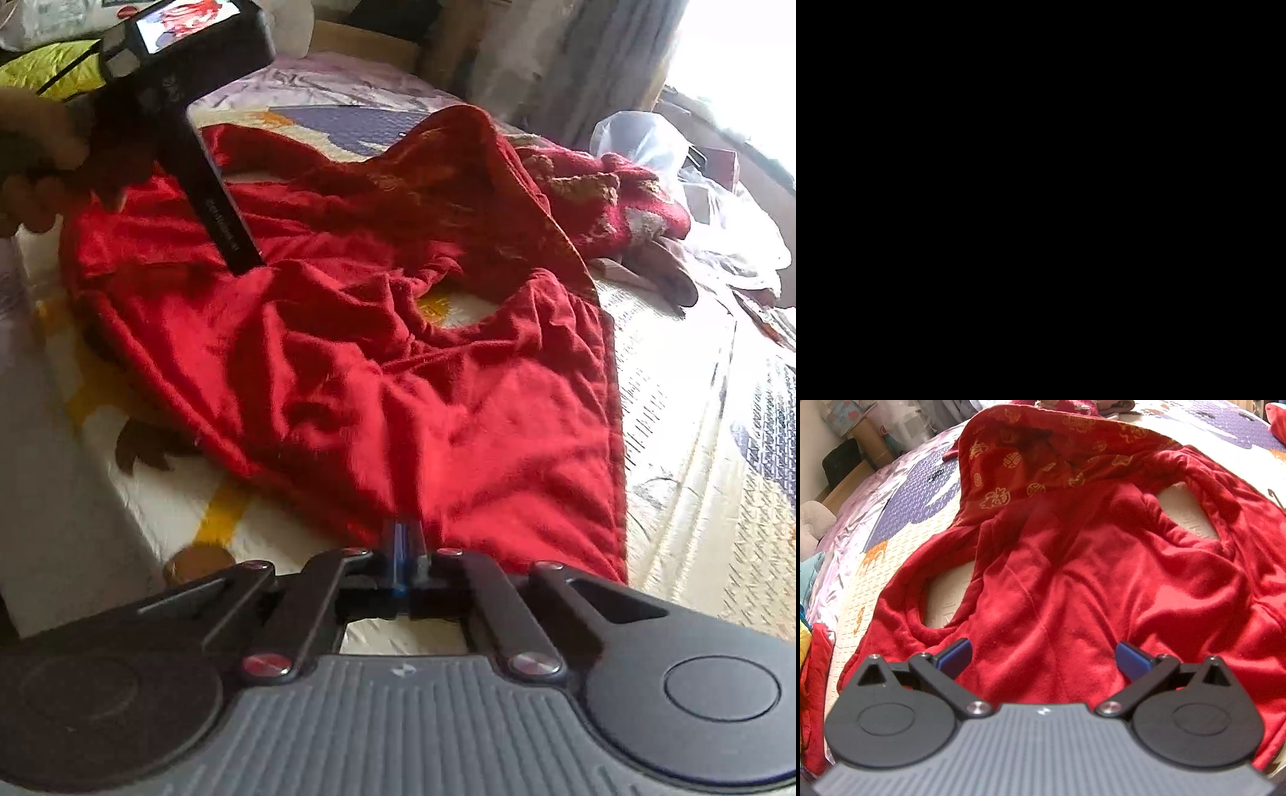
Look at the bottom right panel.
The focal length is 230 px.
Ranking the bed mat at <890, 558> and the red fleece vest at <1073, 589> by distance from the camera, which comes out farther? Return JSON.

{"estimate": "bed mat"}

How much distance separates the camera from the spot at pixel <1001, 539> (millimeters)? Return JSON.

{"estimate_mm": 218}

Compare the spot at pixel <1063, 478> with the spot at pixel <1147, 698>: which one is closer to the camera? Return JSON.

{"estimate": "spot at pixel <1147, 698>"}

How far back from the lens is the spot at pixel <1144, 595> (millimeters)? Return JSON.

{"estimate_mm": 160}

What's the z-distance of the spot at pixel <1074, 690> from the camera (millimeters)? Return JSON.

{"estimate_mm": 142}

